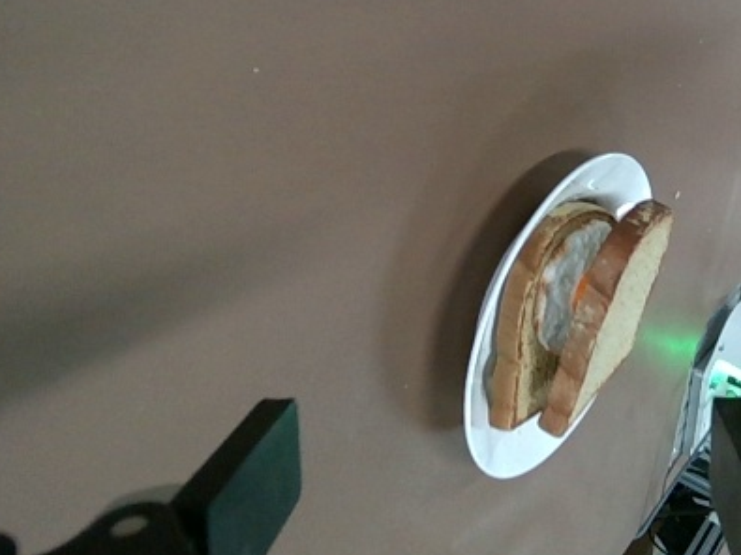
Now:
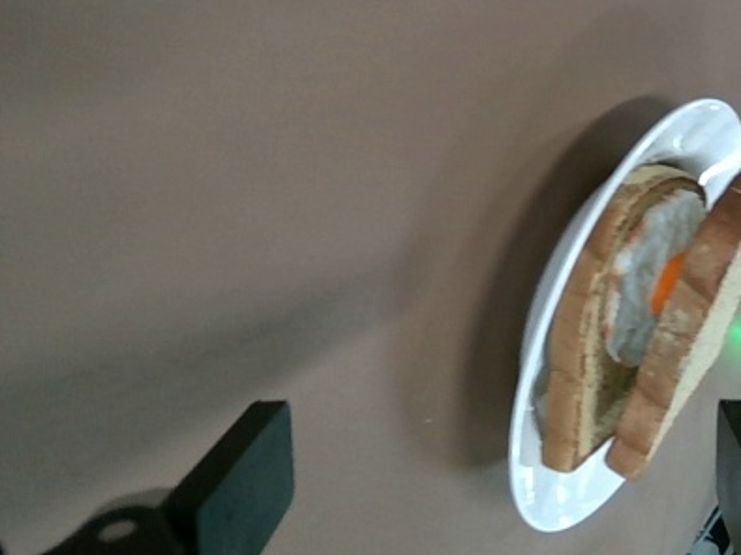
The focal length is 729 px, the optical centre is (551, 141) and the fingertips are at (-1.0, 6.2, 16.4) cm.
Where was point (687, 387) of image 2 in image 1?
[600, 368]
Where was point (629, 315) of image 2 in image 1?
[555, 314]
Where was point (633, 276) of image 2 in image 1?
[557, 284]
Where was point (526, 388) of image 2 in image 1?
[476, 368]
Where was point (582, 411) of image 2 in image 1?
[519, 385]
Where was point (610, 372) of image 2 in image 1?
[542, 357]
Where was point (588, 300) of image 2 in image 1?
[523, 302]
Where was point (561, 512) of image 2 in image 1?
[507, 463]
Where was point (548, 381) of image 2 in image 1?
[495, 364]
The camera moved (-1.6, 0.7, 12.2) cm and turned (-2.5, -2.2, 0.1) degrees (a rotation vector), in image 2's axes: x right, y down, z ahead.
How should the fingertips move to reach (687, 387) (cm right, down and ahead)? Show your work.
Same point in image 1: (600, 368)
Lens distortion: small
Corrected for the turn = (600, 368) rotated by (2.5, 2.2, -0.1) degrees = (628, 334)
Disparity in x = 628 - 687 = -59 px
Pixels from centre = 628 - 551 = 77 px
Depth = (focal length * move right - pixels from centre * move ahead) / disparity = (729 * (-1.6) - 77 * 12.2) / (-59) = (-1166.4 - 939.4) / (-59) = -2105.8 / (-59) = 35.7 cm
Right of the camera = (x - centre x) * depth / focal length = (687 - 551) * 35.7 / 729 = 6.7 cm
Down from the camera = (y - centre y) * depth / focal length = (387 - 141) * 35.7 / 729 = 12.0 cm
From the fingertips = (right, down, depth) - fingertips = (6.7, 12.0, 35.7) - (-1.0, 6.2, 16.4) = (7.7, 5.8, 19.3) cm
Between the fingers? no
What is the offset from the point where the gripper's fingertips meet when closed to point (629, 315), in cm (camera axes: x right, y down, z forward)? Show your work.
Same point in image 1: (555, 314)
Lens distortion: small
Corrected for the turn = (555, 314) rotated by (2.5, 2.2, -0.1) degrees = (583, 281)
Disparity in x = 583 - 629 = -46 px
Pixels from centre = 583 - 551 = 32 px
Depth = (focal length * move right - pixels from centre * move ahead) / disparity = (729 * (-1.6) - 32 * 12.2) / (-46) = (-1166.4 - 390.4) / (-46) = -1556.8 / (-46) = 33.8 cm
Right of the camera = (x - centre x) * depth / focal length = (629 - 551) * 33.8 / 729 = 3.6 cm
Down from the camera = (y - centre y) * depth / focal length = (315 - 141) * 33.8 / 729 = 8.1 cm
From the fingertips = (right, down, depth) - fingertips = (3.6, 8.1, 33.8) - (-1.0, 6.2, 16.4) = (4.6, 1.9, 17.4) cm
Between the fingers? no
